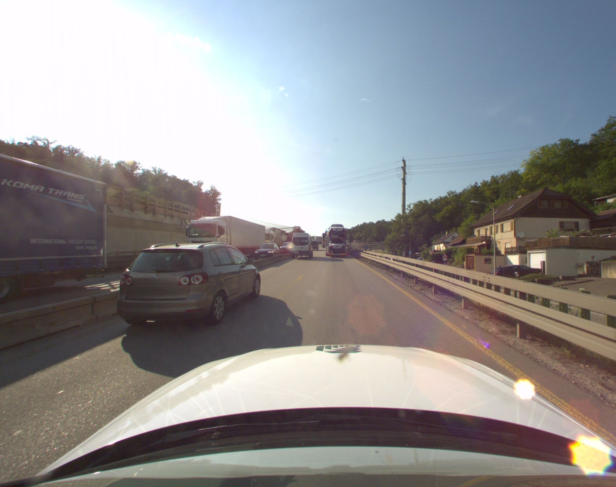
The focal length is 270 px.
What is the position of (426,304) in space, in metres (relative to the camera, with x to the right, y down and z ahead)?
(2.91, 1.46, 6.41)

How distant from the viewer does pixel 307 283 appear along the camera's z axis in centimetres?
1052

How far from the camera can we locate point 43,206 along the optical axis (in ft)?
30.4

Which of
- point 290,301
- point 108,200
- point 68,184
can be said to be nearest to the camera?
point 290,301

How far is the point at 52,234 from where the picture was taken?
950 centimetres

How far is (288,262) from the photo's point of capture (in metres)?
22.3

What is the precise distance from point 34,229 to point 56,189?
145cm

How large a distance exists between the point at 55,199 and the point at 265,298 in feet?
25.0

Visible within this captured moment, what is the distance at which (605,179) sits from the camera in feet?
158

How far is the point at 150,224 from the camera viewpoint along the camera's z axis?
83.6 ft

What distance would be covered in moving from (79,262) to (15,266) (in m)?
1.91

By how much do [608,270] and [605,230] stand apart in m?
10.8

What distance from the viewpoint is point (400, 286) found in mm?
9223

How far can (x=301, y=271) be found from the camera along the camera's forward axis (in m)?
15.2

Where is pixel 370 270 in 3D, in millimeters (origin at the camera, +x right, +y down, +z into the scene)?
(3480, 1485, 14780)

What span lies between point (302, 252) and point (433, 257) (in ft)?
106

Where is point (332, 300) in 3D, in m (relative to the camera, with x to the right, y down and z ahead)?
(0.70, 1.52, 7.36)

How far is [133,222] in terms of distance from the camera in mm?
23390

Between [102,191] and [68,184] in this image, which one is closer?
[68,184]

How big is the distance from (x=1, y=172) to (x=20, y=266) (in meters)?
2.58

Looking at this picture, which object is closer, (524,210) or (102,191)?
(102,191)

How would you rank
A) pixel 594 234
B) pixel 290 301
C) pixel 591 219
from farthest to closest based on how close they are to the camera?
pixel 591 219
pixel 594 234
pixel 290 301

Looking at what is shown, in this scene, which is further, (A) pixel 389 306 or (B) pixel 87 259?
(B) pixel 87 259
